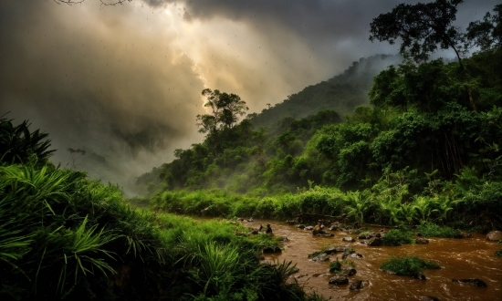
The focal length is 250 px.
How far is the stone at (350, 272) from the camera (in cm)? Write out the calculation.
Opposite edges: (343, 273), (355, 269)
True size ≈ 34.0 cm
Size in pixels = √((355 - 343)² + (273 - 269)²) = 13 px
Distance from the camera = focal length × true size / size in pixels = 250 × 34.0 / 13 = 653.8 cm
